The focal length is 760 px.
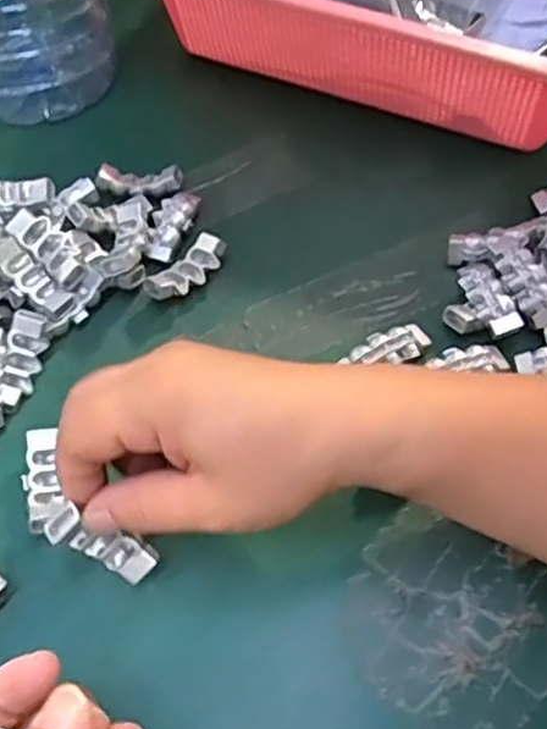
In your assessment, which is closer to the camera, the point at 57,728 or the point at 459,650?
the point at 57,728

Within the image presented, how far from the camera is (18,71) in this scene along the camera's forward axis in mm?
460

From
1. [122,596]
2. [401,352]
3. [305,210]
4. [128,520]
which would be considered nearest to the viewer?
[128,520]

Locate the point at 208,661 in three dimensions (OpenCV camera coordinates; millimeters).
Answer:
(-25, 114, 296)

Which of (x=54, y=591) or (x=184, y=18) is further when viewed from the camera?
(x=184, y=18)

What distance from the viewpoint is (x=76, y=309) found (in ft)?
1.253

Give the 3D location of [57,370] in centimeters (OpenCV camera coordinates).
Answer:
(-10.5, 0.3, 37.1)

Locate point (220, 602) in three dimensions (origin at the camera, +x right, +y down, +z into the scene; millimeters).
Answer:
(-21, 95, 308)

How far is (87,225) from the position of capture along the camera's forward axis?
0.399 m

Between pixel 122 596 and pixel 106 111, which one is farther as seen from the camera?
pixel 106 111

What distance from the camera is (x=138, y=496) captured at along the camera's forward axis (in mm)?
275

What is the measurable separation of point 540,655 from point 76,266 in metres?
0.272

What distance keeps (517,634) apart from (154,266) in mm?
246

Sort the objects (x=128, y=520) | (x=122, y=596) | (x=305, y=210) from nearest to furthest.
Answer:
(x=128, y=520), (x=122, y=596), (x=305, y=210)

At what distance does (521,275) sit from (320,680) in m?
0.209

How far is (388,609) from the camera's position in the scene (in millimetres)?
312

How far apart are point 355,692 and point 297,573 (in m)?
0.050

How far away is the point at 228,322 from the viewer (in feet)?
1.274

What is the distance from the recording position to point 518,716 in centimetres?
29.1

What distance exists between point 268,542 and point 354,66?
0.917 ft

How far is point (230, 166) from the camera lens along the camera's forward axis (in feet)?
1.492

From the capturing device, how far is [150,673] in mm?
294

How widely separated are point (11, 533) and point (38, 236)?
15.2 cm
